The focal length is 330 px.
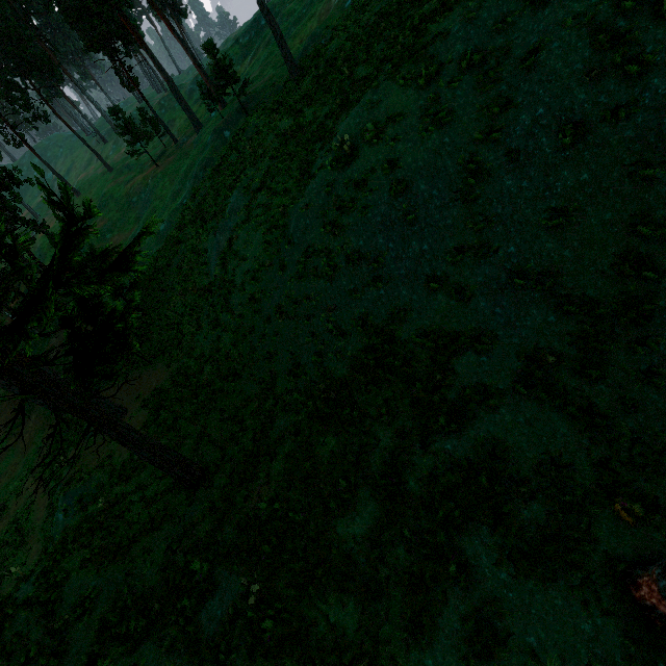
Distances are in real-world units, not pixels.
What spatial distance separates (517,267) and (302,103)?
1979cm

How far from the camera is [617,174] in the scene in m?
7.63

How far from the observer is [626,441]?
685 cm

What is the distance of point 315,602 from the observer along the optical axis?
7.46 meters

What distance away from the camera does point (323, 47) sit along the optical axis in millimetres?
28203

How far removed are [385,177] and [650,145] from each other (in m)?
6.90

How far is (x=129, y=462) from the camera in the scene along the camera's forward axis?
63.1 ft

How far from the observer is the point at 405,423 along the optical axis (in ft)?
30.7

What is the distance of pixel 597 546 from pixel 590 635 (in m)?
1.37

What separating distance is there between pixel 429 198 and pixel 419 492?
8619mm

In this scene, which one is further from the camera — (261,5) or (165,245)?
(165,245)

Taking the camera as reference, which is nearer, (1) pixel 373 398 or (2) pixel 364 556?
(2) pixel 364 556

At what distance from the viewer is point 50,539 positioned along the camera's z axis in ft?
65.8

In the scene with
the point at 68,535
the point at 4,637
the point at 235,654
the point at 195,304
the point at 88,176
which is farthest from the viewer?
the point at 88,176

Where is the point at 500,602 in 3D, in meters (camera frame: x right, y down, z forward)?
(3.08, 4.96, 6.14)

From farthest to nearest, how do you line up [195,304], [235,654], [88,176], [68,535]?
[88,176] > [195,304] > [68,535] > [235,654]

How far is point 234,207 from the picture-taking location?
23797 mm

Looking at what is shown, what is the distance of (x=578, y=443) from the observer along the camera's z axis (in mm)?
7207

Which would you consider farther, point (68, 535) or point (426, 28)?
point (68, 535)

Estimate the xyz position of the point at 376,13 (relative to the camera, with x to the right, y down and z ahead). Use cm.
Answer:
(268, -1989, 2070)

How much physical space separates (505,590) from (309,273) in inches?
464

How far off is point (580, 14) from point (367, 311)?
30.6ft

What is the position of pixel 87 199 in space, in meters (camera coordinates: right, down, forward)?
(-5.77, -3.15, 7.84)
